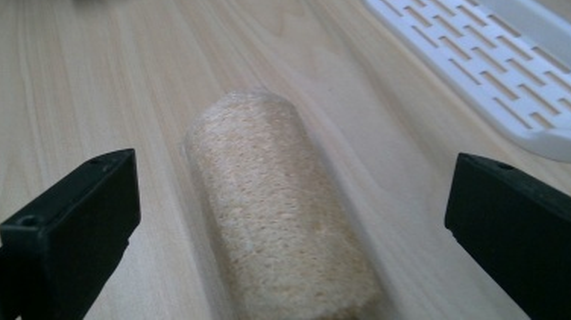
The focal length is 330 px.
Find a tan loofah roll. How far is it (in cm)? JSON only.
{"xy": [301, 276], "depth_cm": 9.0}
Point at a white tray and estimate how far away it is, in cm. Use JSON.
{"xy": [501, 49], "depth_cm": 18.4}
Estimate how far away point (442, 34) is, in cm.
19.4
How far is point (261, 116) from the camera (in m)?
0.12
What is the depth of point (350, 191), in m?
0.15
